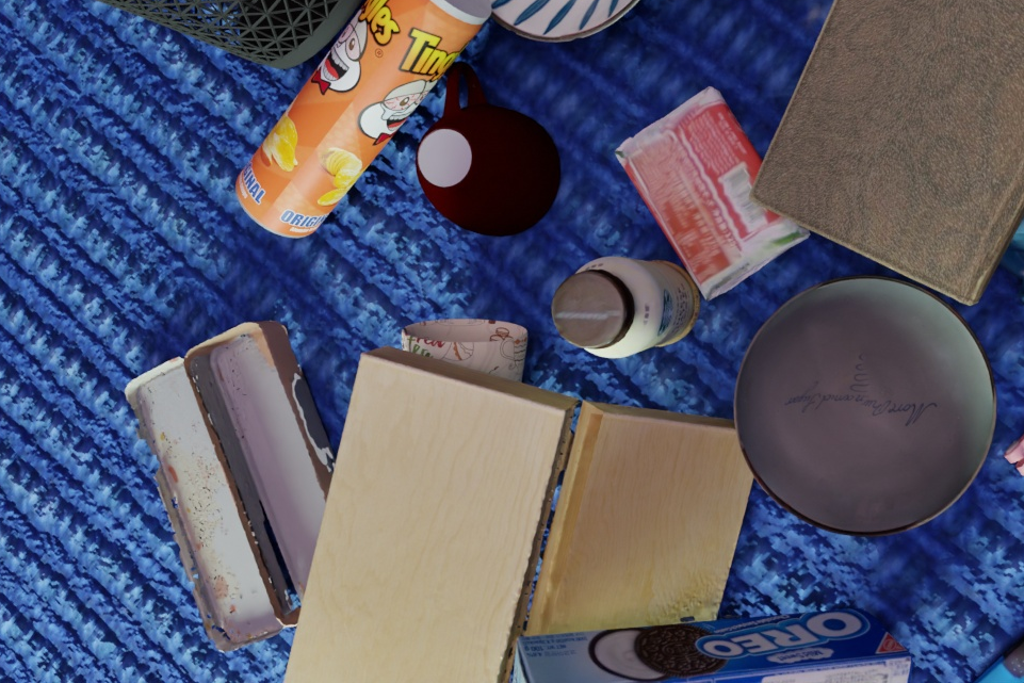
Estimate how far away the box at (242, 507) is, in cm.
71.2
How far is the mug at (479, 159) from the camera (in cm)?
62.9
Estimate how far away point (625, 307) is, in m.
0.538
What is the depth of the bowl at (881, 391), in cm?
58.5
